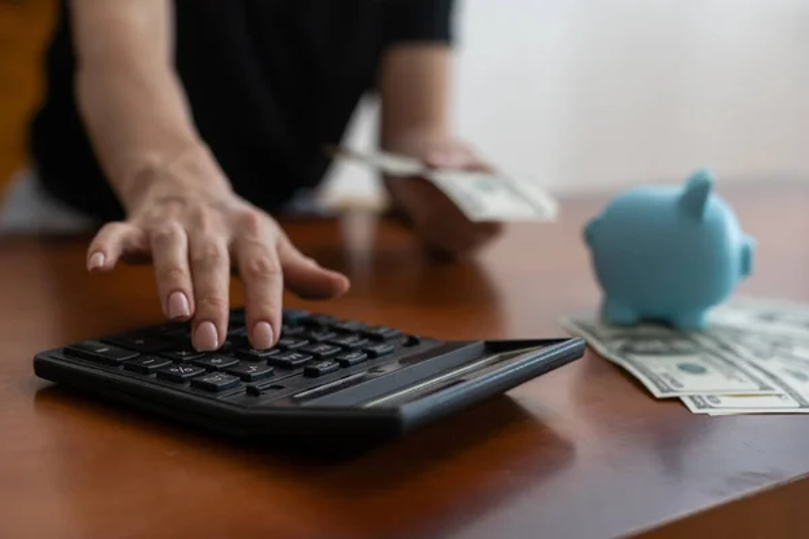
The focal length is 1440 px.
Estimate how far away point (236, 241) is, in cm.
65.3
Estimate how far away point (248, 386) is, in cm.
51.7
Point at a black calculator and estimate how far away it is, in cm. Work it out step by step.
Location: (301, 377)
Edges: (38, 373), (580, 353)
Apparent span = sqrt((580 - 38)**2 + (373 - 353)**2) = 542 px
Actual span ~ 20.2 cm
Distance = focal length * actual span / apparent span = 1440 * 20.2 / 542 = 53.7 cm
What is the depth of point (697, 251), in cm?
66.4
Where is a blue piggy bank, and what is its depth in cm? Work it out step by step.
Location: (668, 254)
Edges: (596, 276), (740, 229)
Apparent span = sqrt((740 - 596)**2 + (276 - 229)**2) = 151 px
Actual span ~ 7.1 cm
Distance = focal length * actual span / apparent span = 1440 * 7.1 / 151 = 67.7 cm
